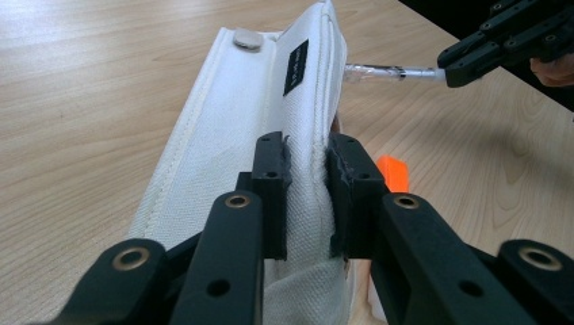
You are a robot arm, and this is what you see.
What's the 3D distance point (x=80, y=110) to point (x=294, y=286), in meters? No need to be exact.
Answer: around 0.19 m
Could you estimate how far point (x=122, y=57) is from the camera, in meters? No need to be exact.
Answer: around 0.23 m
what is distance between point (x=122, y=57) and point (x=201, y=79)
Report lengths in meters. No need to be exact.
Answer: around 0.07 m
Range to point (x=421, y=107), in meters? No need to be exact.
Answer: around 0.32 m
